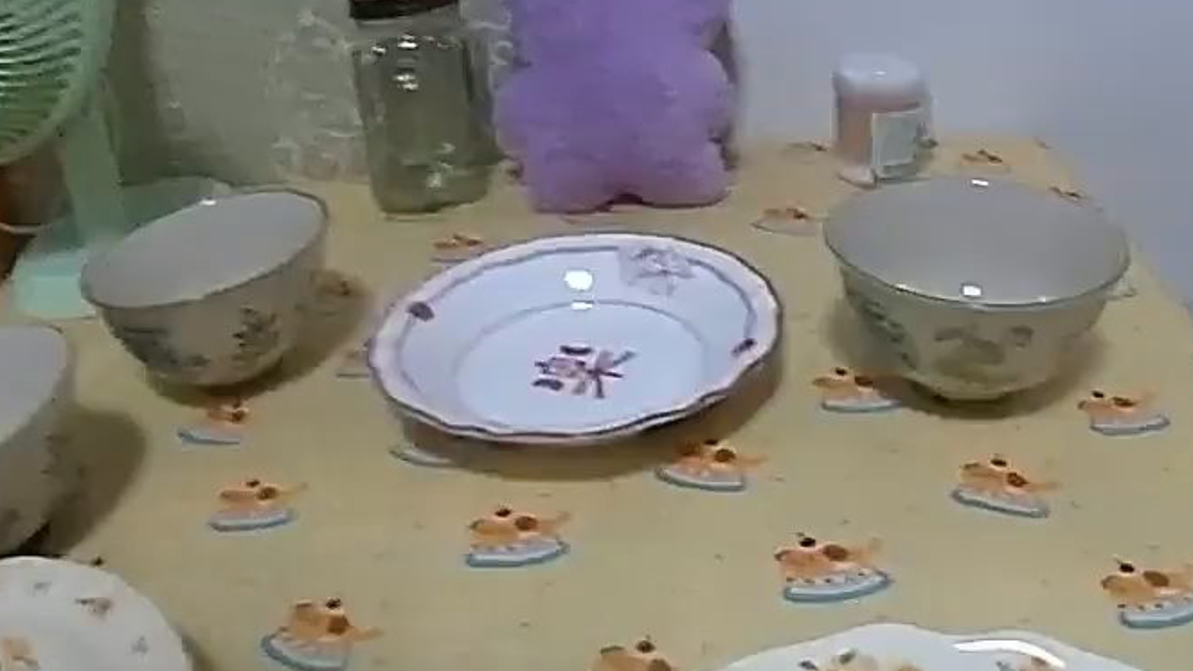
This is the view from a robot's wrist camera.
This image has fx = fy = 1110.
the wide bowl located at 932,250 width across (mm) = 101
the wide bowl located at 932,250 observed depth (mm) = 493
